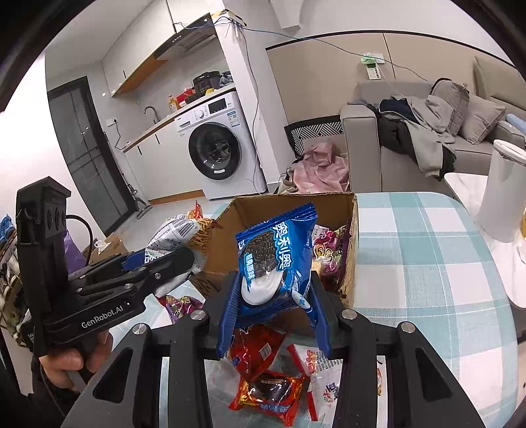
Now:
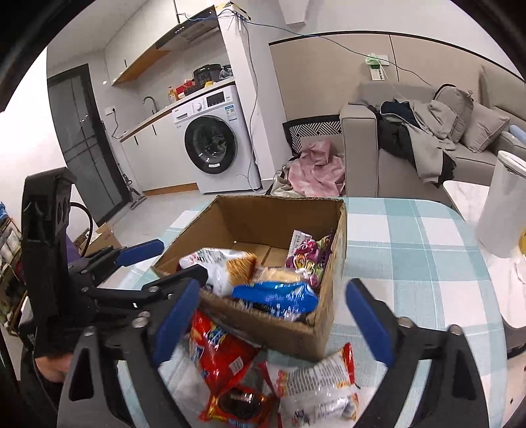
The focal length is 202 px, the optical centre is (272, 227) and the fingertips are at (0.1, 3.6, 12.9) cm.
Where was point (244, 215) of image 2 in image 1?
[261, 213]
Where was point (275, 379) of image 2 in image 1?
[305, 357]
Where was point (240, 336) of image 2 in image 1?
[267, 324]
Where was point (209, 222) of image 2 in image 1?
[228, 222]
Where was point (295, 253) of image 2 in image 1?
[314, 243]
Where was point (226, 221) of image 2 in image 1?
[243, 220]
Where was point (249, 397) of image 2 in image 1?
[278, 380]
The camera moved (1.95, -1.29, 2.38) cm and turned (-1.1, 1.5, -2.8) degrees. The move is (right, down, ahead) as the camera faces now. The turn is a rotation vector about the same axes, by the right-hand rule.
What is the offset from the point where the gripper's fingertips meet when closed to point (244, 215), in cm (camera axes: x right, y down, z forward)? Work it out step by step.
Match in image 1: (261, 213)
Lens distortion: too large to triangulate
Depth ≈ 33.2 cm
Right of the camera = (x − centre x) × depth / focal length = (244 − 272) × 33.2 / 202 = -4.6 cm
Down from the camera = (y − centre y) × depth / focal length = (215 − 227) × 33.2 / 202 = -2.0 cm
Offset = (right, down, depth) − fingertips = (-4.6, -2.0, 33.2) − (0.1, 3.6, 12.9) = (-4.7, -5.6, 20.3) cm
Between the fingers? no
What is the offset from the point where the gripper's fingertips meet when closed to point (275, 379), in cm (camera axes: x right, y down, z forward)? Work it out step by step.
Match in image 1: (305, 357)
Lens distortion: too large to triangulate
Depth ≈ 14.9 cm
Right of the camera ≈ 0.3 cm
Down from the camera ≈ 14.1 cm
Offset = (right, down, depth) − fingertips = (0.3, 14.1, 14.9) − (0.1, 3.6, 12.9) = (0.2, 10.5, 2.0) cm
Between the fingers? no
